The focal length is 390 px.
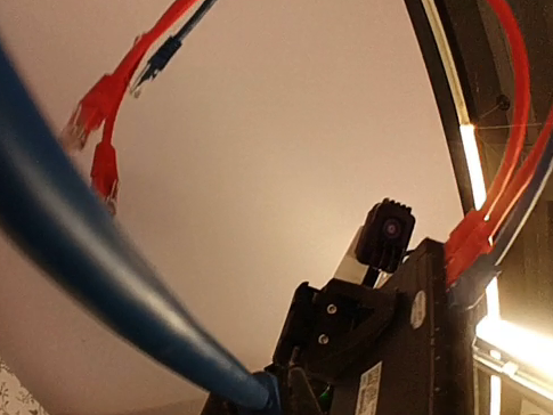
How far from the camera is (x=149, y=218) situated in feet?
1.833

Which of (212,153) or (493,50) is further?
(493,50)

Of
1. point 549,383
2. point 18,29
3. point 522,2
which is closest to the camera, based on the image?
point 18,29

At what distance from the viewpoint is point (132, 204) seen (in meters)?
0.544

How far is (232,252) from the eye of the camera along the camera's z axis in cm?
62.6

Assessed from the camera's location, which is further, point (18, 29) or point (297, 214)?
point (297, 214)

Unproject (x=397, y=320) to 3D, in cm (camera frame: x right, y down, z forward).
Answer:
(6.2, 5.8, 18.6)

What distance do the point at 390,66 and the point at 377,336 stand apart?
2.100 ft

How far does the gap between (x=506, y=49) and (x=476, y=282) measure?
7.863 feet

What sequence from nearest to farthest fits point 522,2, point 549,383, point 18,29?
point 18,29
point 549,383
point 522,2

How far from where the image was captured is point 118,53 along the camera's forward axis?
496mm

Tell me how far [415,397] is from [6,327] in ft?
1.922

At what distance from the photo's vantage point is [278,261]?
0.666 m

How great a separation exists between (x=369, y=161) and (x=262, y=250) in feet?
0.869

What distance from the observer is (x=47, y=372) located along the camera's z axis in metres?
0.517

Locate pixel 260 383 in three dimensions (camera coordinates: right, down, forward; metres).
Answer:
(-0.003, 0.035, 0.073)

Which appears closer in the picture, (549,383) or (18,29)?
(18,29)

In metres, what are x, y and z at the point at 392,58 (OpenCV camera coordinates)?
(0.234, -0.293, 0.710)

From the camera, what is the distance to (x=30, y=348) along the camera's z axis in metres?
0.500

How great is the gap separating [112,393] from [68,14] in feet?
2.000

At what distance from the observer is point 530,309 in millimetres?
2538

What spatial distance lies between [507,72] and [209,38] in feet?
7.114

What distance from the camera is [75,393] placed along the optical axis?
0.545 m
